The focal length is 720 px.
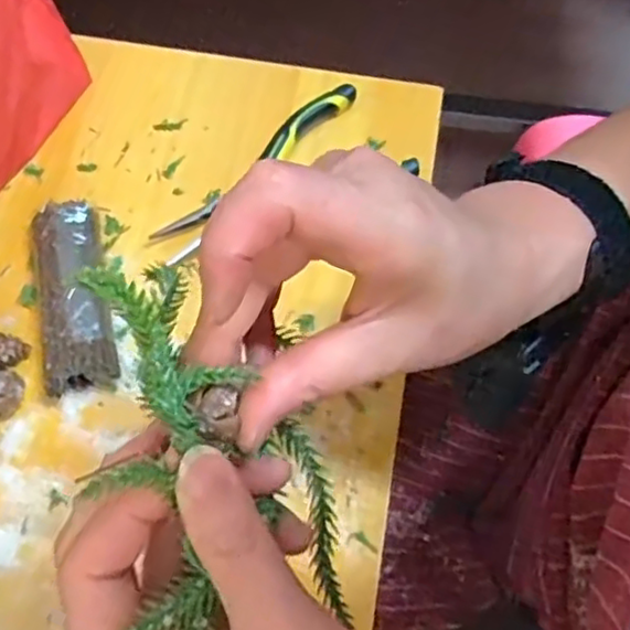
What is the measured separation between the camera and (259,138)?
453 millimetres

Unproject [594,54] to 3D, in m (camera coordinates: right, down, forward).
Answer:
(0.434, -0.412, 1.108)

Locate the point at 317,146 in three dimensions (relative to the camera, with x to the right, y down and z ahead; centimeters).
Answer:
(0.1, -11.7, 48.1)

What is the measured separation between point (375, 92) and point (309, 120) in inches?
2.23

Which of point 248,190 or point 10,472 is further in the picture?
point 10,472

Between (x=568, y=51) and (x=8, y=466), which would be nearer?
(x=8, y=466)

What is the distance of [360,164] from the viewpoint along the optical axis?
19.6 centimetres

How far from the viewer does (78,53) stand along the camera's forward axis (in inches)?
18.24

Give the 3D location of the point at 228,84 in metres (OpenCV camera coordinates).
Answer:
(-0.058, -0.156, 0.462)

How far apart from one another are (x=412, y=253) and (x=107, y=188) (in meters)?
0.30

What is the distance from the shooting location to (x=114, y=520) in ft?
0.62

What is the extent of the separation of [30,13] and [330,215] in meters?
0.35

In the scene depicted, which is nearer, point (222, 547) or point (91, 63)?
point (222, 547)

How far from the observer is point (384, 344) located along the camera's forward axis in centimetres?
21.2

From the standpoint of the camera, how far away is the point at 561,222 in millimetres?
263

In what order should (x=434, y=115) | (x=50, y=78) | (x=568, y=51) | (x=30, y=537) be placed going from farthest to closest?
(x=568, y=51)
(x=434, y=115)
(x=50, y=78)
(x=30, y=537)

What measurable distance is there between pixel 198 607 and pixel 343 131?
0.35m

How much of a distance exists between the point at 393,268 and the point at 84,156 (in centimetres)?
31.7

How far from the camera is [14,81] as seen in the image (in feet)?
1.32

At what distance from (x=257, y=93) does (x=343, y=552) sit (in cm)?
28.4

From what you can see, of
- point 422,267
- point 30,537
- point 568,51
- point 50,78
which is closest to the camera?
point 422,267

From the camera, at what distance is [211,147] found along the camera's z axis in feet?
1.48

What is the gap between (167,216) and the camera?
0.43m
